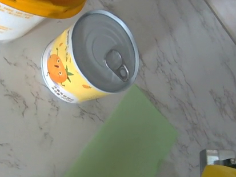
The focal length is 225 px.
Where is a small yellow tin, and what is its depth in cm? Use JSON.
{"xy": [90, 55], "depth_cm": 18.4}
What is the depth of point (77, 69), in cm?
17.7
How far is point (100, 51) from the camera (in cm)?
19.2
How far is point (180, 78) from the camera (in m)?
0.357
